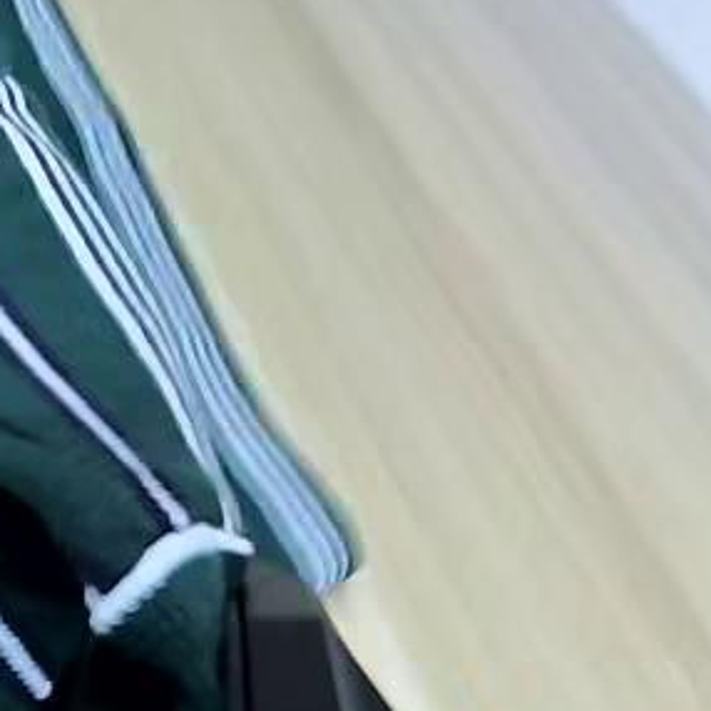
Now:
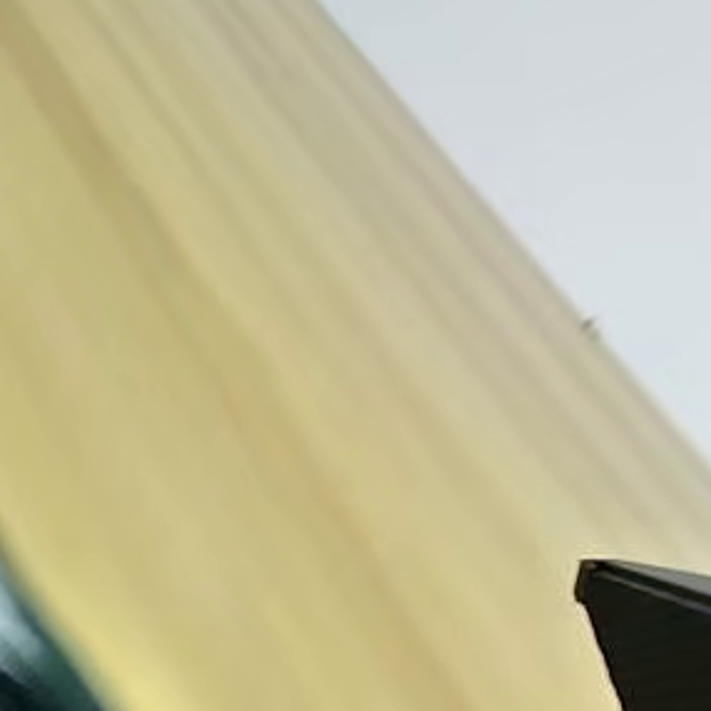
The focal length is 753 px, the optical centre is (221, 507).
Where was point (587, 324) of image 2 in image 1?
out of view
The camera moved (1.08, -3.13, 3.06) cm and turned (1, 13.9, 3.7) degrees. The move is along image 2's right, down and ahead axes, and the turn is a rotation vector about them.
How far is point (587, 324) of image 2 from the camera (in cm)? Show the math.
Same point in image 1: out of view, so can't triangulate
Depth by eye ≈ 63.8 cm
